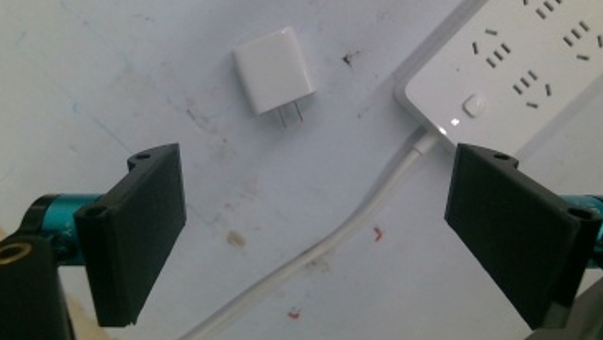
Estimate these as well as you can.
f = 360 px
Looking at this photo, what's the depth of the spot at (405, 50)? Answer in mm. 264 millimeters from the camera.
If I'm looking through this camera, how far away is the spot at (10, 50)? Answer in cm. Somewhere near 26.9 centimeters.
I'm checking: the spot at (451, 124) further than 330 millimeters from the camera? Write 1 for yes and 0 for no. 0
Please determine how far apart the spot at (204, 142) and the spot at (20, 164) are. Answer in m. It's about 0.156 meters.
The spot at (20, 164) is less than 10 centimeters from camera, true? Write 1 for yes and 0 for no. 0
